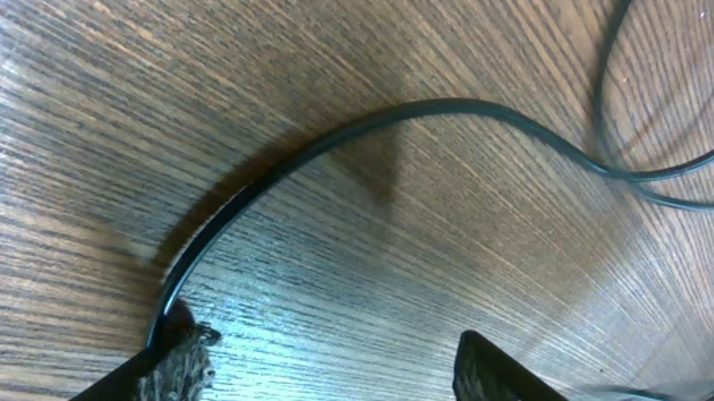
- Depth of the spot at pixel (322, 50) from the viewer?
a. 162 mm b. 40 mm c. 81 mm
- c.
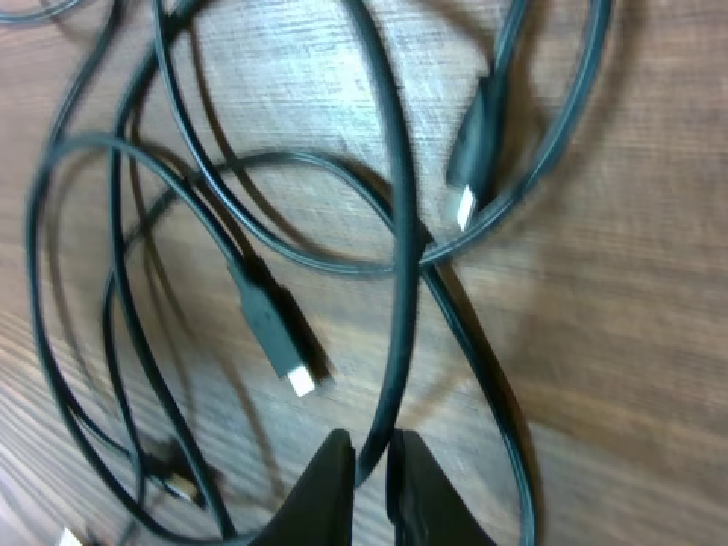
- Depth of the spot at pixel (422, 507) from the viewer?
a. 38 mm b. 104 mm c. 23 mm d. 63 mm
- d.
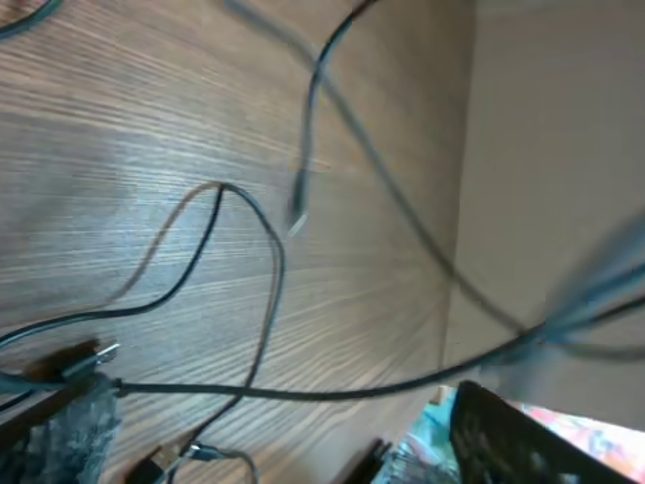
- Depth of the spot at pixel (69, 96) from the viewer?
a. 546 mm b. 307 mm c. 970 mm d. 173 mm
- d.
